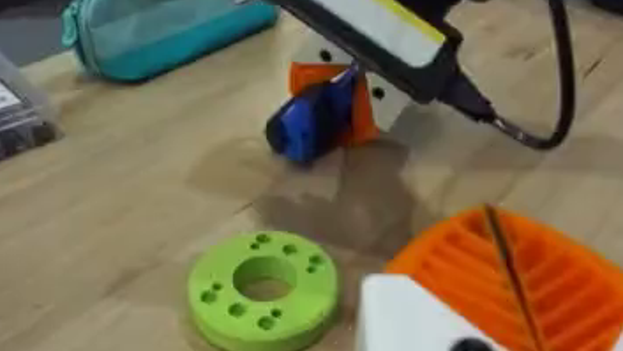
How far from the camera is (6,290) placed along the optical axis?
0.398 m

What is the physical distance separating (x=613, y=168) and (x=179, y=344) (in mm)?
366

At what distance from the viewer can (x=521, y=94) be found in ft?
2.016

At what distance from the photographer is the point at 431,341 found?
5.65 inches

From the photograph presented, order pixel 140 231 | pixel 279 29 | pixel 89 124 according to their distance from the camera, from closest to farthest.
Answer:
pixel 140 231, pixel 89 124, pixel 279 29

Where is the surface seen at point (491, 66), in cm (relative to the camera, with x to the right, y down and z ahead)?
(18.5, -11.2, 66.0)

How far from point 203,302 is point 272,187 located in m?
0.142

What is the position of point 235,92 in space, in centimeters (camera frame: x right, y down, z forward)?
(-7.1, -7.7, 60.8)

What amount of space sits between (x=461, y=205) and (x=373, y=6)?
0.220 meters

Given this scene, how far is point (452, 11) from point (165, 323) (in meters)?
0.558

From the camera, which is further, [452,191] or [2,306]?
[452,191]

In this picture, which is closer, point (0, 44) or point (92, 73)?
point (92, 73)

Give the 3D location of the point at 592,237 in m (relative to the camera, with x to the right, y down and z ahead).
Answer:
(0.197, 0.043, 0.443)

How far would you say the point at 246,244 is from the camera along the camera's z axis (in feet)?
1.323

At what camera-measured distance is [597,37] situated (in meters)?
0.724

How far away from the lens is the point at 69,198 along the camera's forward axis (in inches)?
18.65

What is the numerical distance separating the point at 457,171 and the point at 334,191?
0.102m

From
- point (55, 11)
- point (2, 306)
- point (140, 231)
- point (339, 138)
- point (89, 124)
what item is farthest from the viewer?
point (55, 11)

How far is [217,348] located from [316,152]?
193mm

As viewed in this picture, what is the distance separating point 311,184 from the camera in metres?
0.490

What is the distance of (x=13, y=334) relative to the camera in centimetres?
37.0

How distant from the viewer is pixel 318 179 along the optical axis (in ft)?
1.629

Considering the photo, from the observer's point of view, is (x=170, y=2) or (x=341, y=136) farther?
(x=170, y=2)
